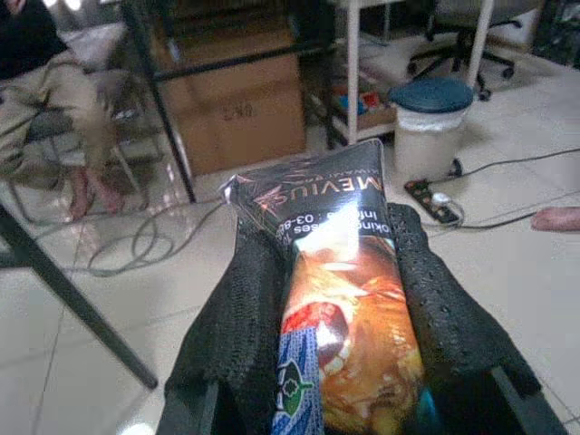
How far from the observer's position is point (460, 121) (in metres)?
1.180

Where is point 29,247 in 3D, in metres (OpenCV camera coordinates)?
(-0.384, 0.043, 0.534)

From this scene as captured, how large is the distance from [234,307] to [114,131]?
4.093ft

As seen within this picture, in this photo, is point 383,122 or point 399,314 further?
point 383,122

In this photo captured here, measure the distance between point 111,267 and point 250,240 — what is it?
3.955 ft

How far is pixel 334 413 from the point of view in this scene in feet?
0.197

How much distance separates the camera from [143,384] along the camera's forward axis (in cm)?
83.4

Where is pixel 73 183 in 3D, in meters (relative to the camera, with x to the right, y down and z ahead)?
(-0.789, -0.127, 1.323)

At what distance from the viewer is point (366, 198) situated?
0.085 metres

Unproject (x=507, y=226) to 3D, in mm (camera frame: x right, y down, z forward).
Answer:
(656, 23, 1115)

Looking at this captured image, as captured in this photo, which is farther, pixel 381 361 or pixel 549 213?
pixel 549 213

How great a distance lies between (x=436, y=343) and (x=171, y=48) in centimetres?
121.8

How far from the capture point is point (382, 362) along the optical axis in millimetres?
60

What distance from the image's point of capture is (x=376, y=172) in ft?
0.310

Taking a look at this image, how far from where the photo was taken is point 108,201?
4.358 ft

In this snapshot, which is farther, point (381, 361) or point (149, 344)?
point (149, 344)

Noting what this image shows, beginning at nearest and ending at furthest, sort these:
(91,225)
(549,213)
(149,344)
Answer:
(149,344), (549,213), (91,225)

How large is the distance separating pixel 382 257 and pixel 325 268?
0.012 metres

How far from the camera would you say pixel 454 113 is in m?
1.145

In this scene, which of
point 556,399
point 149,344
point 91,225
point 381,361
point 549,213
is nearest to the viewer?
point 381,361

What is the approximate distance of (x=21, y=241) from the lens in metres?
0.523

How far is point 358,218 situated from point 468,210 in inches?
48.60

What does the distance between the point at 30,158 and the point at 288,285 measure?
4.456 feet
